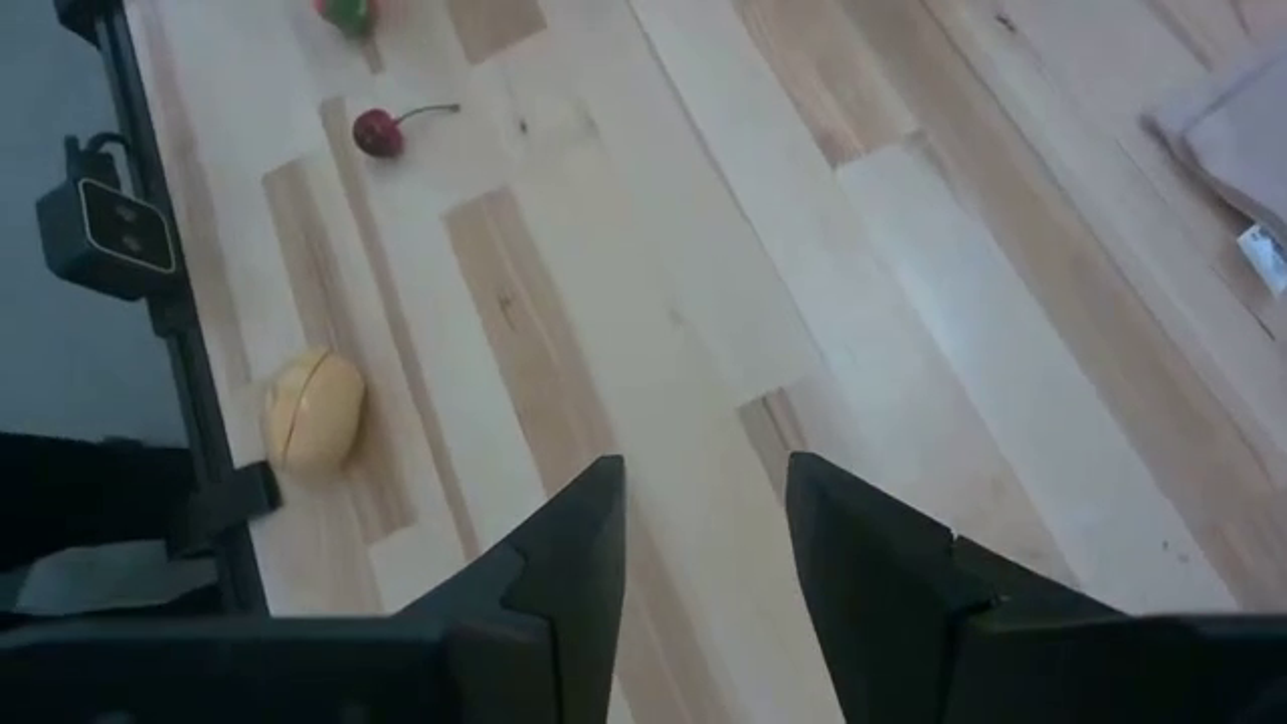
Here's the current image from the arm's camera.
Input: What is the longest measurement of the tan toy potato (m)? A rough figure will do. Number only.
Output: 0.05
Input: Identify the one closer to the camera: the red strawberry at [377, 133] or the tan toy potato.
Output: tan toy potato
Input: How far does the thin stem lie from the point of view of this shot (m)? A rough figure will do. Number only.
Output: 0.34
